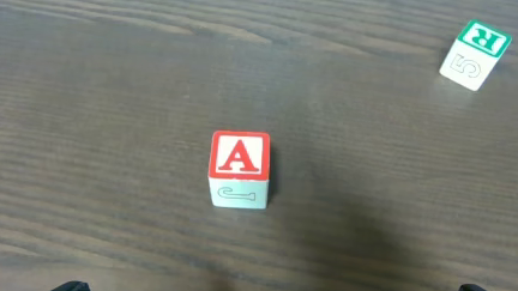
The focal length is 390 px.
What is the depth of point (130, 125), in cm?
24.4
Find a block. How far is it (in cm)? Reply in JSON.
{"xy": [238, 170], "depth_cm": 19.3}
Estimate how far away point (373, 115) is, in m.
0.26
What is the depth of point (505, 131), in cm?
25.5
